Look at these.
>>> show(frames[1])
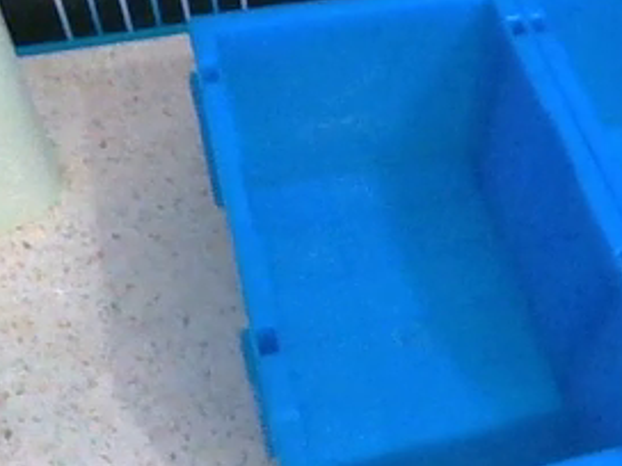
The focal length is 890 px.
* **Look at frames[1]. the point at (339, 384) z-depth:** 427 millimeters
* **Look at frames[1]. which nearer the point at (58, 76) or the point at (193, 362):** the point at (193, 362)
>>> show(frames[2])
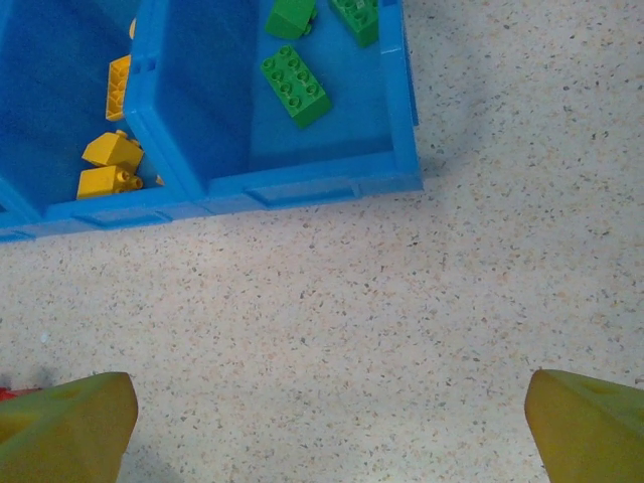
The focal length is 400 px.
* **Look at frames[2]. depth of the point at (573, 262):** 235 millimeters
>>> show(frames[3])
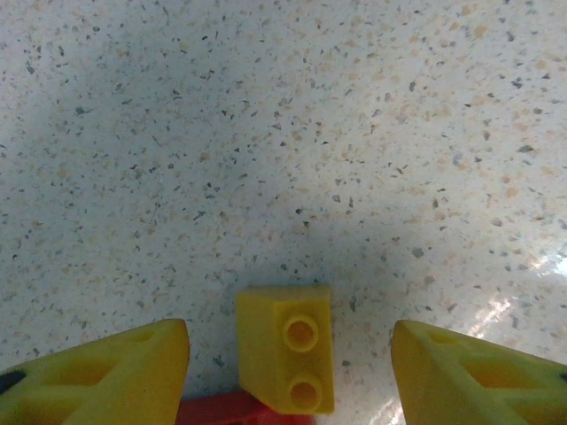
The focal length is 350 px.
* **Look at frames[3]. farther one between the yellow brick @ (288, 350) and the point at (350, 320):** the point at (350, 320)
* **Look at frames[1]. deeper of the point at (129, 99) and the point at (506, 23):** the point at (129, 99)
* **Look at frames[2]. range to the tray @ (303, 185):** 248 millimeters
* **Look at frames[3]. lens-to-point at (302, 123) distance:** 128 millimeters
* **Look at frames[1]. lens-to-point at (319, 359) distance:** 435 millimeters
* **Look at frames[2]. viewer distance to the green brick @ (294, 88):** 305 millimeters
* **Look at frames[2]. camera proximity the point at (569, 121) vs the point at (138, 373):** the point at (569, 121)
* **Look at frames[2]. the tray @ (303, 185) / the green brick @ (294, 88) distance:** 103 millimeters
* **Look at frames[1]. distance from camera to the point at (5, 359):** 446 millimeters
